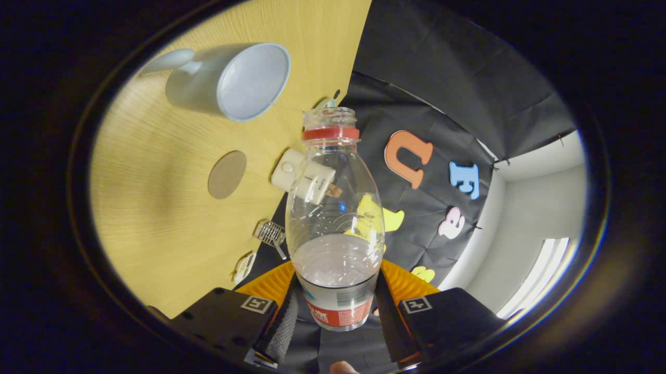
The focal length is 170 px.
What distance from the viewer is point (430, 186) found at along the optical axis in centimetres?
93.9

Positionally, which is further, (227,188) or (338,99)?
(338,99)

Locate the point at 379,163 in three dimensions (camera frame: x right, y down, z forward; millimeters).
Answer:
(216, -181, 859)

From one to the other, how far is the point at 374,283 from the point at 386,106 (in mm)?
1010

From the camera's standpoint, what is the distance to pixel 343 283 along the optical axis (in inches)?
3.59

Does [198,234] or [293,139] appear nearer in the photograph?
[198,234]

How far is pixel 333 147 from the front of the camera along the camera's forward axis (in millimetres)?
91

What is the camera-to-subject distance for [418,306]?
0.060 meters

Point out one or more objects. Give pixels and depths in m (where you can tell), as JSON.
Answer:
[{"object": "little metal clip", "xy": [270, 234]}, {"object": "clear plastic bottle", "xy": [335, 208]}, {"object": "wooden table", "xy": [155, 217]}, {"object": "round brown coaster", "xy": [227, 174], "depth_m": 0.259}, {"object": "white cup", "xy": [231, 80]}, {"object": "small packet", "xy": [244, 267]}]

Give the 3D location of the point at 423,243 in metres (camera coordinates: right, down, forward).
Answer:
(0.554, 0.370, 0.961)

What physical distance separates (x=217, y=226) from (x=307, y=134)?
0.335 m

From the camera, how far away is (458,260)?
1.115 meters

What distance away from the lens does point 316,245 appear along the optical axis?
0.296 feet

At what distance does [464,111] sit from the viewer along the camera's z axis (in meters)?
0.732

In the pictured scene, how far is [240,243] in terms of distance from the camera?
18.29 inches

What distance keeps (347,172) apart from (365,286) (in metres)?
0.085

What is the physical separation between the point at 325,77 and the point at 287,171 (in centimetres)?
34.8

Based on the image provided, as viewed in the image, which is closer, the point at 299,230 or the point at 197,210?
the point at 299,230
